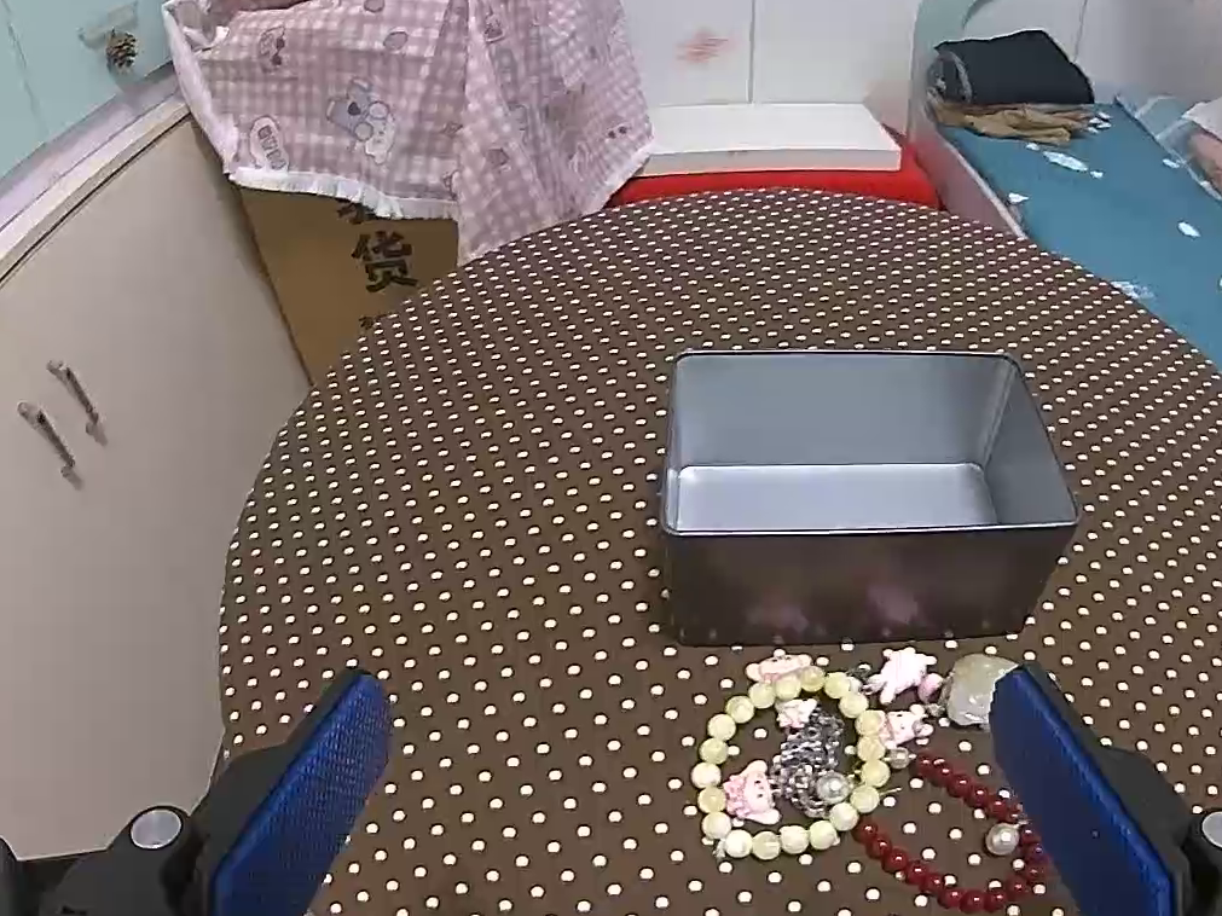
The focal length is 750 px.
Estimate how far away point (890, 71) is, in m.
1.537
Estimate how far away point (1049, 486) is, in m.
0.258
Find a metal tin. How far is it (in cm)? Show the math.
Pixel: (838, 497)
Edge pixels: (868, 352), (868, 641)
Span in pixels = 641 - 352 = 289 px
True span ~ 11.7 cm
Depth = focal length * true span / span in pixels = 750 * 11.7 / 289 = 30.4 cm
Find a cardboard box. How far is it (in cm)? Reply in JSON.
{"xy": [341, 262], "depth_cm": 104.3}
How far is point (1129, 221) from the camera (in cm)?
112.2
